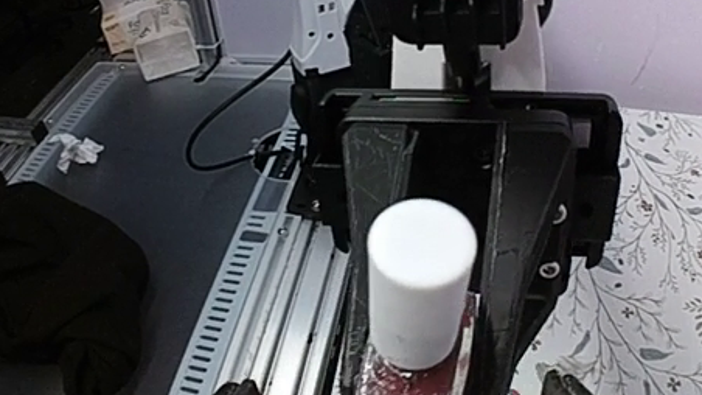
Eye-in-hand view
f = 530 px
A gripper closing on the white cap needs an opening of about 1.5 centimeters.
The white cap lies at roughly 7.5 centimeters from the camera.
